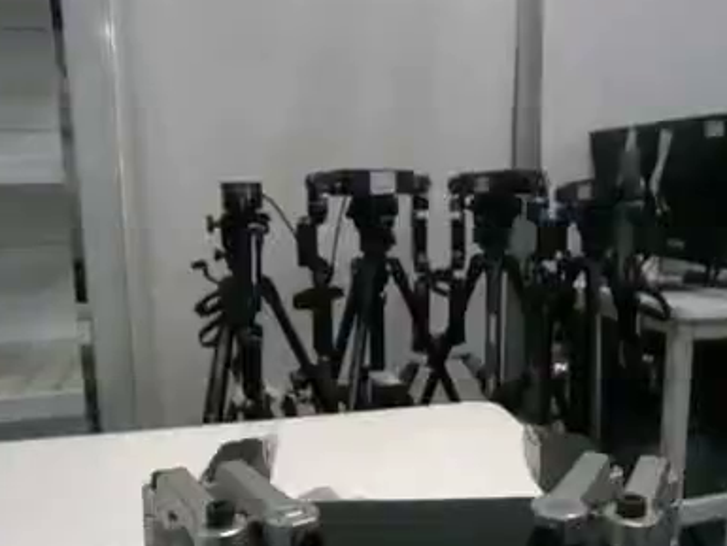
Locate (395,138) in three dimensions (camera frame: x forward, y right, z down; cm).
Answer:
(174.8, 9.1, -36.6)

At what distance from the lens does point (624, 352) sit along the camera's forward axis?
1.29 m

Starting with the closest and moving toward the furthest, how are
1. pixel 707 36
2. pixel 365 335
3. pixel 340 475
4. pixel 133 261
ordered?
pixel 340 475 → pixel 365 335 → pixel 133 261 → pixel 707 36

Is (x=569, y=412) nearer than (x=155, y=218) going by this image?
Yes

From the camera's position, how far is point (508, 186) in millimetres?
1267

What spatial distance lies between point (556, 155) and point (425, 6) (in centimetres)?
56.6

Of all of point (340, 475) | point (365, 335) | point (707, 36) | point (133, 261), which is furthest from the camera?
point (707, 36)

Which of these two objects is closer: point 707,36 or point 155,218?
point 155,218

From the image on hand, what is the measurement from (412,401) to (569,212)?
1.806 ft

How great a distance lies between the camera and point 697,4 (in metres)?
1.92

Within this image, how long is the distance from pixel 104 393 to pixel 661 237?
137.0 centimetres

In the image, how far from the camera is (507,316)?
52.54 inches

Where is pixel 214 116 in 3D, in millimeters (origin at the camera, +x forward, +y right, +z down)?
(1608, -371, -389)

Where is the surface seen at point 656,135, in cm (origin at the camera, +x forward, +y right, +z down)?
(155.3, 73.4, -34.4)

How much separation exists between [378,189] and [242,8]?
0.69 metres

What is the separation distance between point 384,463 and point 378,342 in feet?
2.37

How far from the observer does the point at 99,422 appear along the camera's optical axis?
2.992ft

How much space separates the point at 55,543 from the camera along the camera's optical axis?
0.46 m

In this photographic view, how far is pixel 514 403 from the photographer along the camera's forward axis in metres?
1.25

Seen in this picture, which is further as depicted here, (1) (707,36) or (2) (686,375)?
(1) (707,36)

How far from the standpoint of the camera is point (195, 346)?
5.316ft

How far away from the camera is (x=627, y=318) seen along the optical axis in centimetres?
128.7

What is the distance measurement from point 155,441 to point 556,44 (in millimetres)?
1650
